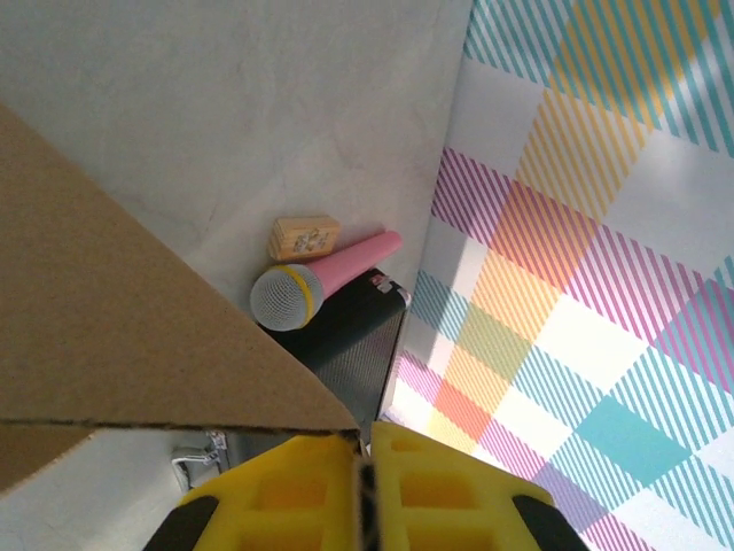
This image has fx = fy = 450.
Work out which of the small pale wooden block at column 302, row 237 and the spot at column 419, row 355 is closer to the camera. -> the small pale wooden block at column 302, row 237
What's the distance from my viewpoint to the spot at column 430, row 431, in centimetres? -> around 78.7 cm
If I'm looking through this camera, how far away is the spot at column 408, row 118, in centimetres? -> around 38.4 cm
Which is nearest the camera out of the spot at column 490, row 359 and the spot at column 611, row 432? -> the spot at column 611, row 432
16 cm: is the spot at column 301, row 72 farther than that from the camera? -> yes
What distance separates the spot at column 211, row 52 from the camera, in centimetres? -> around 23.0 cm
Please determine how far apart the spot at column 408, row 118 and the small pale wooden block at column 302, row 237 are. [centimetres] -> around 14.0 cm
